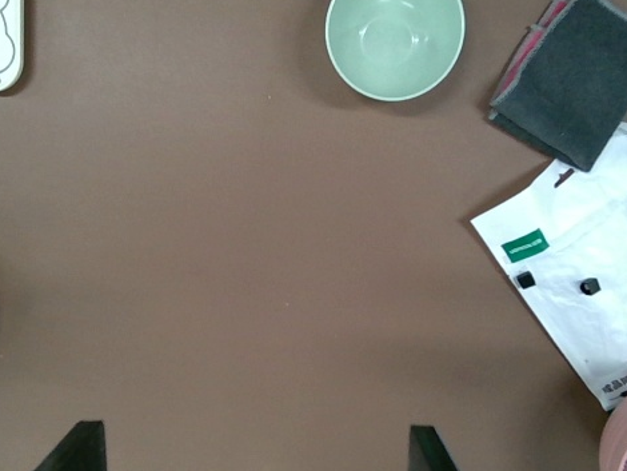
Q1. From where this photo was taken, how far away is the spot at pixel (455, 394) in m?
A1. approx. 0.571 m

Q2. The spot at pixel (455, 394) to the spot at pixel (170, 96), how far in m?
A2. approx. 0.440 m

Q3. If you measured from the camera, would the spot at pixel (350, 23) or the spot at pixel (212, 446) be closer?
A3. the spot at pixel (350, 23)

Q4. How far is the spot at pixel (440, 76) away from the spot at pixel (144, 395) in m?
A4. approx. 0.457 m

